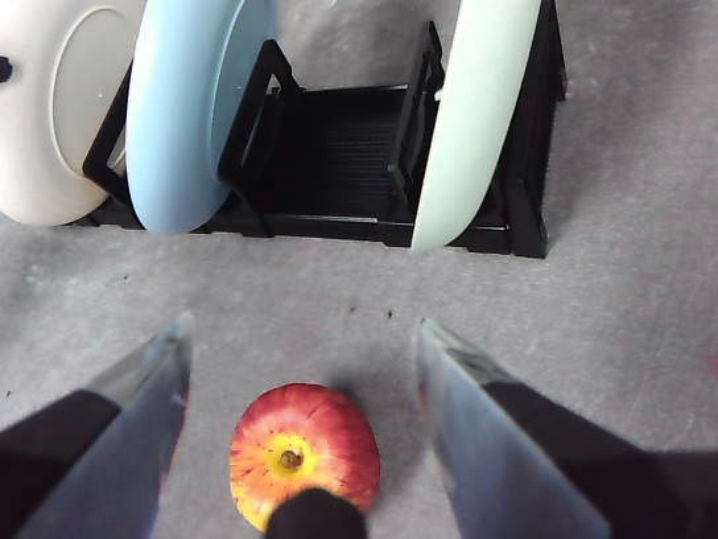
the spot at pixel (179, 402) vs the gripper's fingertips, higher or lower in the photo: lower
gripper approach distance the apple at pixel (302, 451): 4.0in
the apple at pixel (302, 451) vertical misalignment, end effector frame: down: 4.9in
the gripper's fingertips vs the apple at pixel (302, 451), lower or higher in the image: higher
